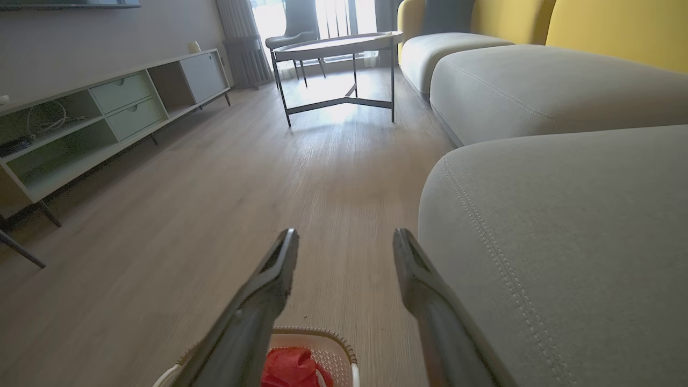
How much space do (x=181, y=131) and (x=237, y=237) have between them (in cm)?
164.4

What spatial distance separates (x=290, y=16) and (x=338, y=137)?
223.6 cm

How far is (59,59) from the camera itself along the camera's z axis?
58.93 inches

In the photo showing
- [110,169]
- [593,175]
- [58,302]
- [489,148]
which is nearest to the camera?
[593,175]

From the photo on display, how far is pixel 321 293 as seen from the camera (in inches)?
25.84

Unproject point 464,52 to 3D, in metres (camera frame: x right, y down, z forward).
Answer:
(0.570, -0.650, 1.223)

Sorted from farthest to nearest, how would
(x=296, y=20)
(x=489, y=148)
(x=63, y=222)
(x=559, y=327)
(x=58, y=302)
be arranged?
1. (x=296, y=20)
2. (x=63, y=222)
3. (x=58, y=302)
4. (x=489, y=148)
5. (x=559, y=327)

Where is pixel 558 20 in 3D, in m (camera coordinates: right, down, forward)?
(1.019, -0.811, 1.200)

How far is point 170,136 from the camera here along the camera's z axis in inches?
78.86

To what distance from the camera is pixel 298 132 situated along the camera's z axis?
1.643 metres

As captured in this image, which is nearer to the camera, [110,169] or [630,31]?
[630,31]

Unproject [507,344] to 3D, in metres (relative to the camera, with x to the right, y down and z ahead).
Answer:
(0.156, 0.144, 0.245)

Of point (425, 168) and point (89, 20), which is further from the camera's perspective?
point (89, 20)

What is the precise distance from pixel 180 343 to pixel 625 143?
36.53 inches

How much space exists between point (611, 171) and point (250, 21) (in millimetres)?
3616

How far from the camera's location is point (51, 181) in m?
1.133

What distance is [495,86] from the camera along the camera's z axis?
2.536 feet

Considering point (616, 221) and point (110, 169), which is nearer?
point (616, 221)

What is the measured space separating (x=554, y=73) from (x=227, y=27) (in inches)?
135.43

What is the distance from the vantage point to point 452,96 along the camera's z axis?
110.5cm

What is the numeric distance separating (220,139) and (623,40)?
2038 millimetres

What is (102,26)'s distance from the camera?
1760 millimetres

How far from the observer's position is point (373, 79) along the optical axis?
8.199ft
